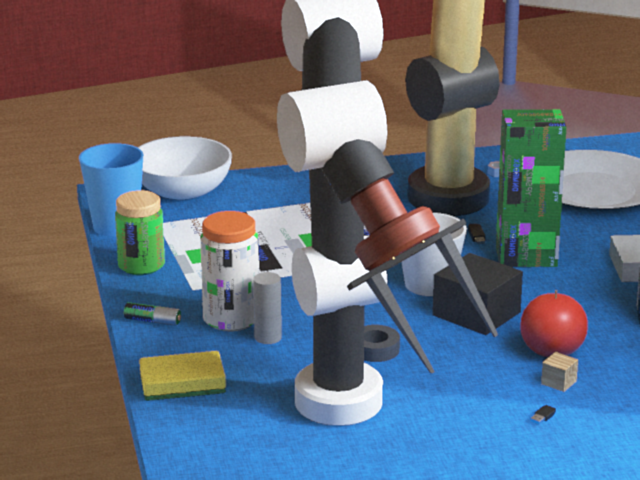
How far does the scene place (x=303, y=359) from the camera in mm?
2101

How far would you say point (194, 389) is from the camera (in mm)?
2020

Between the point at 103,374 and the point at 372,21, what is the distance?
181.6cm

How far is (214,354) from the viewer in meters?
2.064

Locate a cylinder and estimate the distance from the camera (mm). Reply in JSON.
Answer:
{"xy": [267, 307], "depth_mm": 2112}

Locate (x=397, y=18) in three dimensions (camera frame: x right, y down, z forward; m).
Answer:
(0.234, -0.670, 5.225)

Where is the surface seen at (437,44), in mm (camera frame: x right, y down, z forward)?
(162, -269, 2379)

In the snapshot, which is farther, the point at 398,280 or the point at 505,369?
the point at 398,280

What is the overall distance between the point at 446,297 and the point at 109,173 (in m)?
0.507

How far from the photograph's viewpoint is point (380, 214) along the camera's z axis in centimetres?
164.7

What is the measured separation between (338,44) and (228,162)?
779mm

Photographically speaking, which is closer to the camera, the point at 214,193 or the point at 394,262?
the point at 394,262

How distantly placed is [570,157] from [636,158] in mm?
98

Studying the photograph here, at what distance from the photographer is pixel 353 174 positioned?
1.644 meters

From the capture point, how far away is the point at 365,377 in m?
1.994

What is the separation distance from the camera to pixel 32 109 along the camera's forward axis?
187.14 inches

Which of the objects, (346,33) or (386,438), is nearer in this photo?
(346,33)

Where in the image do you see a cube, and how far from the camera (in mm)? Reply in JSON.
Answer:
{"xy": [559, 371], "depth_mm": 2023}

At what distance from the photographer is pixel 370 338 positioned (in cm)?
213.1
